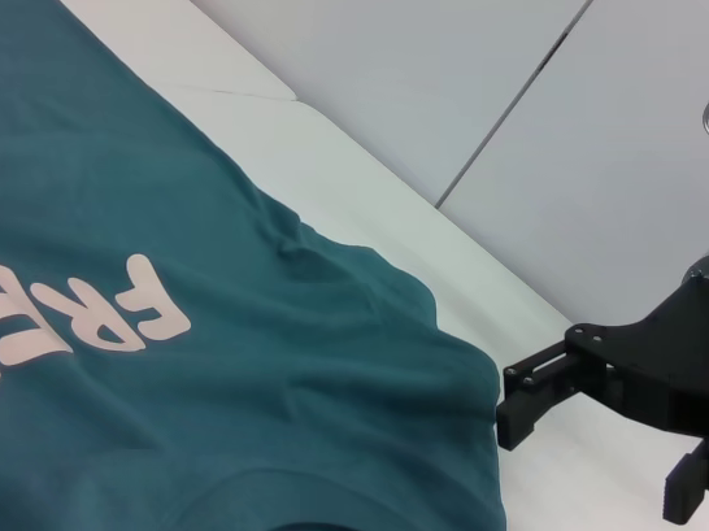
### I'd like the distance from the camera to the shirt seen at (136, 444). [mm]
around 303 millimetres

### Can you tell if point (479, 373) is closer to the camera than point (372, 131)? (yes/no)
yes

### What distance is point (187, 521) from the camera at (mm)?
around 284 millimetres

### Tell me the distance from the camera to point (370, 221). [mm]
around 691 millimetres

### I'm trying to figure out if point (88, 55) or point (44, 305) is closer to the camera. Which?
point (44, 305)

